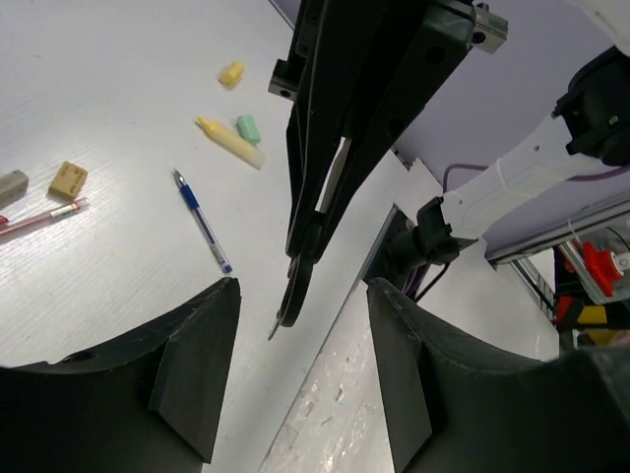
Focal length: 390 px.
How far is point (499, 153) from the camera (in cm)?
77.2
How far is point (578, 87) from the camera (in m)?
0.371
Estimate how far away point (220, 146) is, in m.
0.508
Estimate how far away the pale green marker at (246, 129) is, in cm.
55.4
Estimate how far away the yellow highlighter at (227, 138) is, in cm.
50.4
